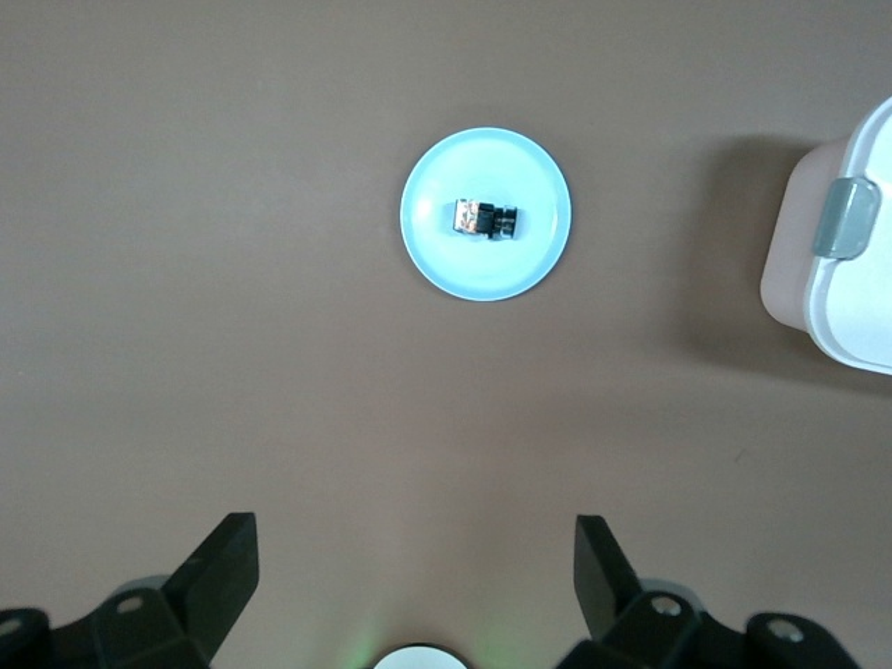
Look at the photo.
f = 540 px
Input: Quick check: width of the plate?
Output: That'd be about 18.7 cm.
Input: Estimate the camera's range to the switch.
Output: Looks like 57.6 cm.
